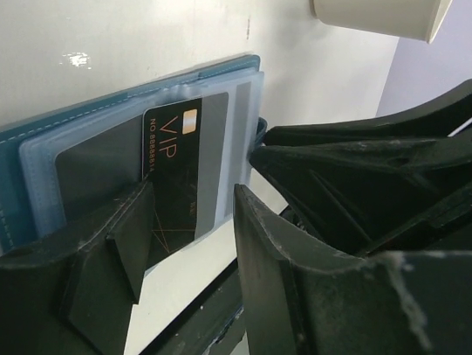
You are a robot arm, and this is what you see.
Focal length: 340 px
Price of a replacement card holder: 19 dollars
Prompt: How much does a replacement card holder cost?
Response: A replacement card holder costs 19 dollars.

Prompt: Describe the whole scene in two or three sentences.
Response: Dark gripper fingers reach over a pale surface towards a blue wallet-like item with clear plastic sleeves. A black card with gold VIP lettering shows through the sleeves. Part of a white container is visible at the top right.

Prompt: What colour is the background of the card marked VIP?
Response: Black

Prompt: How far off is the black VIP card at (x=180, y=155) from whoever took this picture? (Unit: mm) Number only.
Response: 164

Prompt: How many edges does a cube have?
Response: Twelve

